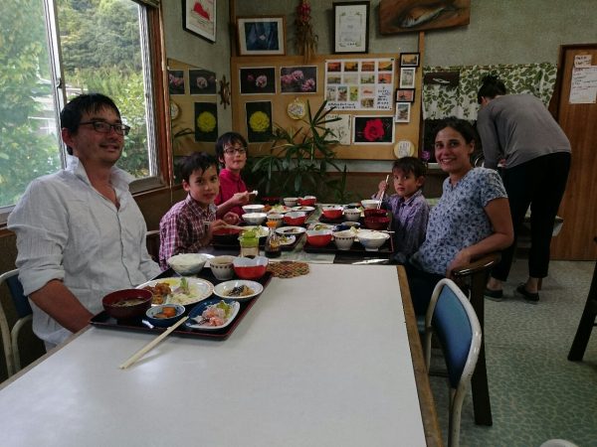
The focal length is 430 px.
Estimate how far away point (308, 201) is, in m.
2.669
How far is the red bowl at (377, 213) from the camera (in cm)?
213.9
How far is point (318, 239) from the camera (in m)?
1.667
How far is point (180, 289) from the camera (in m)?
1.215
